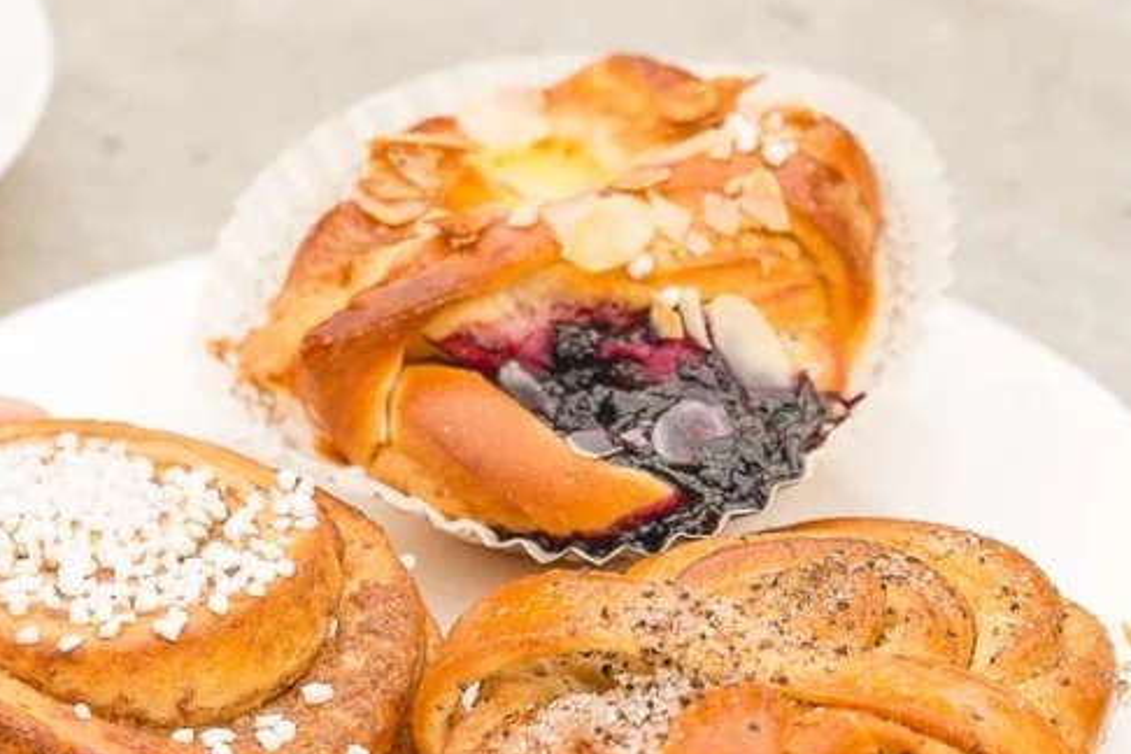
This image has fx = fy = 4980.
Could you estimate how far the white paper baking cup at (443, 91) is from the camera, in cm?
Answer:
~81.7 centimeters
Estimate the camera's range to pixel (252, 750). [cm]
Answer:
~68.1 centimeters
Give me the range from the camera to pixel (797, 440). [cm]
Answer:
~74.3 centimeters
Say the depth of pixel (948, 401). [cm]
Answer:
~76.3 centimeters
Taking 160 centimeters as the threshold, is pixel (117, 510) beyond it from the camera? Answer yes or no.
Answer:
No
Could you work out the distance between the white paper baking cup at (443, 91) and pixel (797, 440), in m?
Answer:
~0.109 meters
